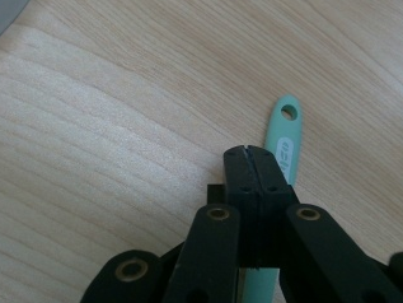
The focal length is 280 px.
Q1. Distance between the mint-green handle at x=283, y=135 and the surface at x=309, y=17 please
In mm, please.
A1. 68

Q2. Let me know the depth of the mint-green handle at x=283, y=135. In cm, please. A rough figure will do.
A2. 12

